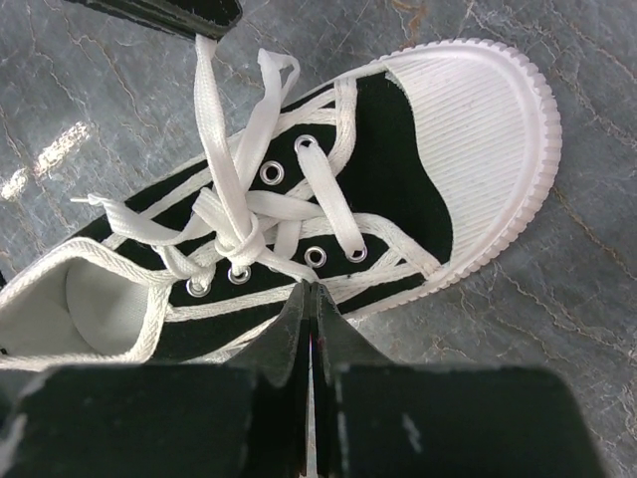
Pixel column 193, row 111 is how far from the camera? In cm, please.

20.7 centimetres

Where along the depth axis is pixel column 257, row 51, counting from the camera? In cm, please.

19.1 centimetres

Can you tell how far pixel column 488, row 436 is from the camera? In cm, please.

3.1 centimetres

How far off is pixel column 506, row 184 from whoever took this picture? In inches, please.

5.3 inches

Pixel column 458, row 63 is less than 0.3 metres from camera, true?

yep

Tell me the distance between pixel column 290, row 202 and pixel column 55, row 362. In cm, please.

11.6 centimetres

